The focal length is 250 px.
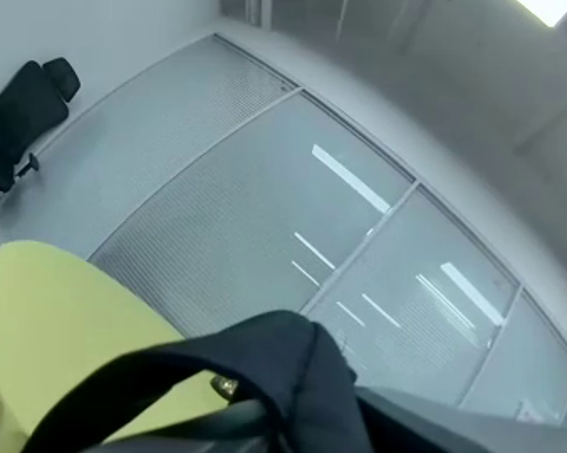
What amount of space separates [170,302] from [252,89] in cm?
163.5

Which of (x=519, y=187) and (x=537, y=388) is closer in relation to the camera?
(x=537, y=388)

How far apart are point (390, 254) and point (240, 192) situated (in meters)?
1.001

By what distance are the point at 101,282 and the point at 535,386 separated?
2.832 m

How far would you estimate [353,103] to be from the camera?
191.9 centimetres

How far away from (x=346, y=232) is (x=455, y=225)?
85.7cm

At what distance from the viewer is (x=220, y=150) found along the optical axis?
1689 mm

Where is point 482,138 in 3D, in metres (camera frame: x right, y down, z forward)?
(1.827, -0.906, 1.921)

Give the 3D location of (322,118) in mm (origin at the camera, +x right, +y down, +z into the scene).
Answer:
(276, -821, 1849)

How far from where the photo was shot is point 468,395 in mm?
1125

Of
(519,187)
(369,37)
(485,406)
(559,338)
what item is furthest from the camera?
(369,37)

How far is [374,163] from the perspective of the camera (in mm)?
1720

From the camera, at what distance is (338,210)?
1559mm

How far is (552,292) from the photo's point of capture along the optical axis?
1.397m

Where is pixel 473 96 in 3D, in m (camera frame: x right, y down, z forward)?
(1.818, -1.379, 1.990)

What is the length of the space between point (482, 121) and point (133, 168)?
119.71 inches

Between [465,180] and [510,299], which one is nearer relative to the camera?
[510,299]

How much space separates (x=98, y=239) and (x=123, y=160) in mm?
562

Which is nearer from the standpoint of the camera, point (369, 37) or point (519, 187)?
point (519, 187)

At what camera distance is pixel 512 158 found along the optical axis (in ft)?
6.168

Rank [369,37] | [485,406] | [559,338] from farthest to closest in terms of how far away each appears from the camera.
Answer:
1. [369,37]
2. [559,338]
3. [485,406]

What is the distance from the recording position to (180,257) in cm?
141.5

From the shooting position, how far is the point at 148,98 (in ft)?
6.157
